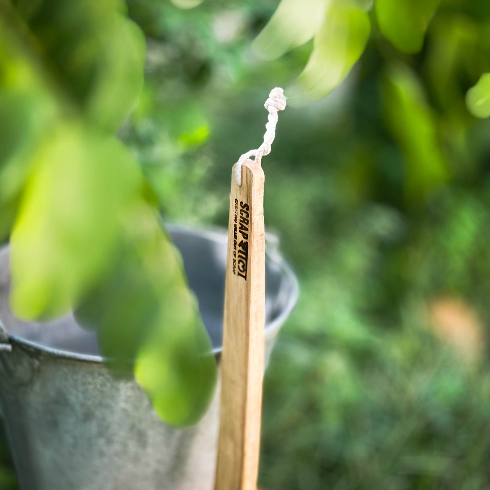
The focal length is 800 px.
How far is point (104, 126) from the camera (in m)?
0.447
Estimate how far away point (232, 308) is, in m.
0.544
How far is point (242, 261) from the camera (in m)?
0.518
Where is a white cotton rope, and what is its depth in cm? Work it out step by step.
Pixel: (270, 131)
Endpoints: (239, 184), (283, 91)
Span in the image = √((283 - 239)² + (184 - 91)²) = 103 px
Physical span ≈ 6.5 cm
Distance = focal length × physical span / span in the image = 800 × 6.5 / 103 = 50.5 cm
